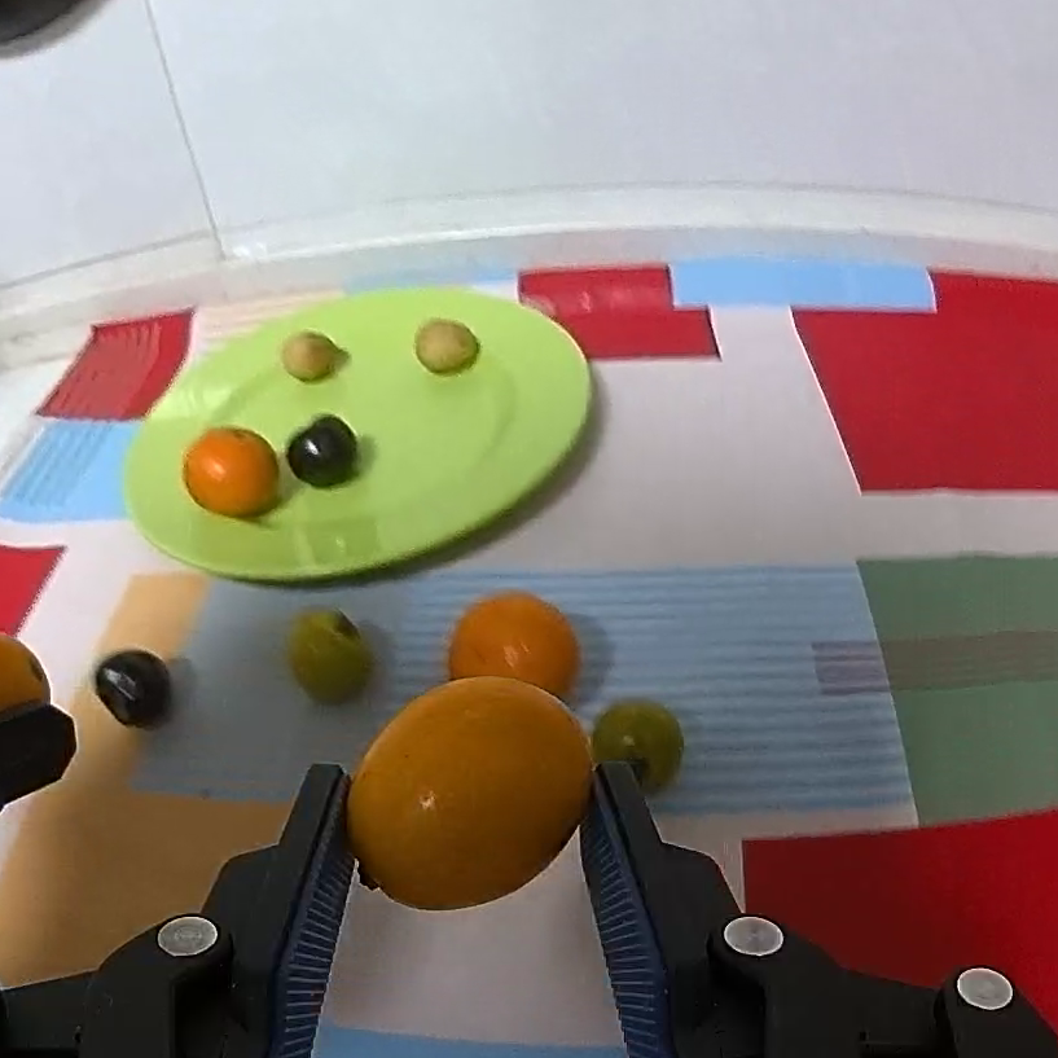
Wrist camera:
Is the yellow-green fruit seen at [329, 653] narrow enough to fit between fingers with a 0.07m opening?
Answer: yes
Without touching the camera, which way should the yellow-green fruit seen at [329, 653] be moved sideways so that it's centred horizontally in the frame?
Answer: right
camera frame: the location of the green plate seen at [452, 448] relative to the yellow-green fruit seen at [329, 653], as left/right, up/down, forward/back distances? Round it.
Answer: 0.04m to the right; 0.08m up; 0.09m forward
